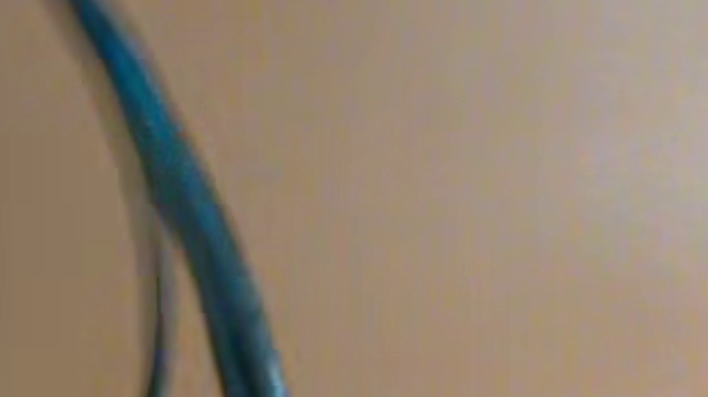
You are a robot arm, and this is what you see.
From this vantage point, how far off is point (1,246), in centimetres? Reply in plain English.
The distance from the camera to point (1,246) is 29.4 cm.
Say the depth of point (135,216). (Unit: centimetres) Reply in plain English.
The range from the camera to point (135,216) is 29.6 cm.
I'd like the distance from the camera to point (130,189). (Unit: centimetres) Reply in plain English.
In this image, the depth of point (130,189) is roughly 29.3 cm.
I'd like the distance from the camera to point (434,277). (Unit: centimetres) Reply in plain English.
Point (434,277) lies at roughly 31.3 cm from the camera.
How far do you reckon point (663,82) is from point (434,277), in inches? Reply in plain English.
The real-world distance between point (663,82) and point (434,277) is approximately 4.6 in.
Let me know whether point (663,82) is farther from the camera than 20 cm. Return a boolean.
True
